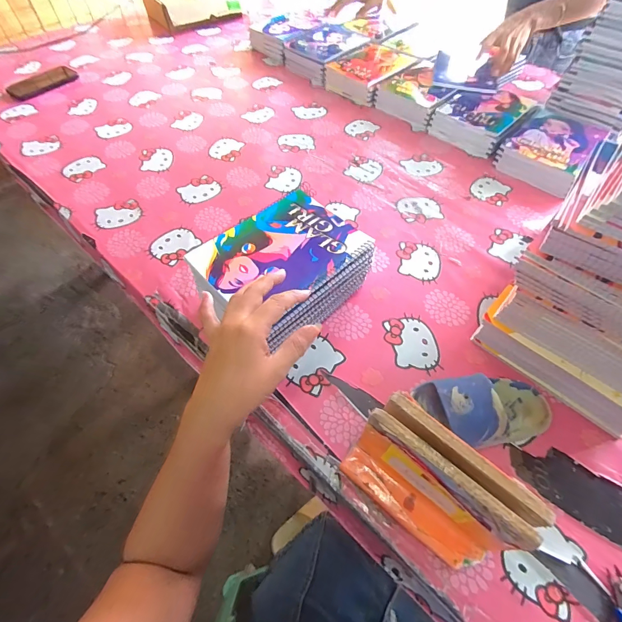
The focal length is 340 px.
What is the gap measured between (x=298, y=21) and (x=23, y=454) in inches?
71.31

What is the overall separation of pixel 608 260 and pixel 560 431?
0.717ft

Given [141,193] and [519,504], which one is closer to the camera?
[519,504]

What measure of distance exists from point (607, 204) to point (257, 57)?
107.3cm

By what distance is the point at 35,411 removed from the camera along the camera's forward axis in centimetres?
141.1

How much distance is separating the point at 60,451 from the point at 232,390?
5.104 feet

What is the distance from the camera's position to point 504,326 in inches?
17.39

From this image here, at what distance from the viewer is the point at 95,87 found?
89.7cm

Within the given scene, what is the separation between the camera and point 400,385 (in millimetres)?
450

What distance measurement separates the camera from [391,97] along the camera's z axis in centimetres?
81.3

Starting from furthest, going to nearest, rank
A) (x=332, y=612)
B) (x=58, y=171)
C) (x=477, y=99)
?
(x=477, y=99) → (x=58, y=171) → (x=332, y=612)

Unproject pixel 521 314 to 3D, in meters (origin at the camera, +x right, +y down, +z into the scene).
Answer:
(0.254, 0.004, 0.415)

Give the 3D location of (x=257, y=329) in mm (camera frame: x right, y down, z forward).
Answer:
(-44, 15, 284)

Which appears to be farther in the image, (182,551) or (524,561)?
(524,561)

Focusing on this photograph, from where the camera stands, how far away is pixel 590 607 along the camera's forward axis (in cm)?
32.9

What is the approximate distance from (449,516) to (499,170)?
26.04 inches

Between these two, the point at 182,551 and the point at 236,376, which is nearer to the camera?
the point at 236,376

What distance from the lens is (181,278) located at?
0.547 metres

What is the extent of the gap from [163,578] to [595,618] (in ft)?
1.302

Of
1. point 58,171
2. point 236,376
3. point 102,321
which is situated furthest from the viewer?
point 102,321

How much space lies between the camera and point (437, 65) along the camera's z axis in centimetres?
85.4

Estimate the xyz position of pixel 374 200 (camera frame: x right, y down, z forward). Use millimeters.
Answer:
(121, -211, 660)

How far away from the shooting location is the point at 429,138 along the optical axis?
784mm
